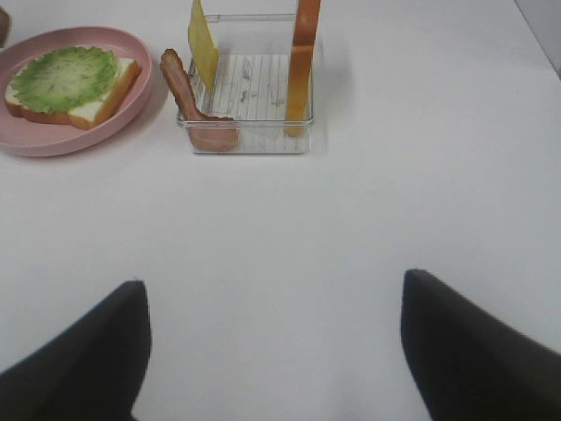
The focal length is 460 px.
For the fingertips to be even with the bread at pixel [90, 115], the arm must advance 38cm.
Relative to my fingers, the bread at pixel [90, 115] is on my left.
